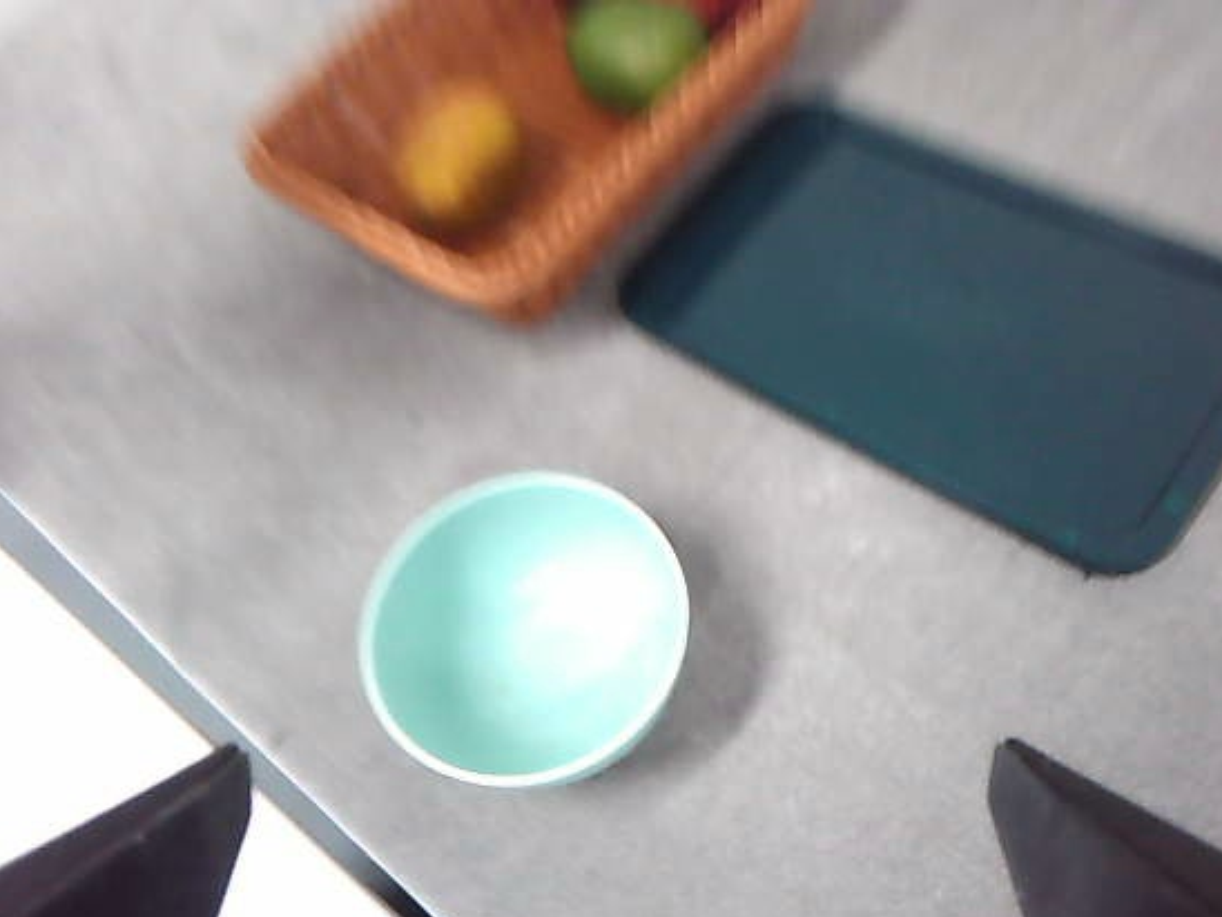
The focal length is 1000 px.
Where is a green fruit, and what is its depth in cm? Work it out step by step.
Position in the image: (629, 45)
Opposite edges: (569, 55), (699, 55)
Span in the image = 699 - 569 = 130 px
Physical span ≈ 6.6 cm
Depth = focal length * physical span / span in the image = 1000 * 6.6 / 130 = 50.8 cm
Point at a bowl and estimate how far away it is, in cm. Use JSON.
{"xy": [525, 619], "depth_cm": 41.3}
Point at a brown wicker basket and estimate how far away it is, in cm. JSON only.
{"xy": [322, 146], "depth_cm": 52.0}
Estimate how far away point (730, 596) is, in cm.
41.1
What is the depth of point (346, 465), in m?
0.48
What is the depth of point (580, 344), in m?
0.48
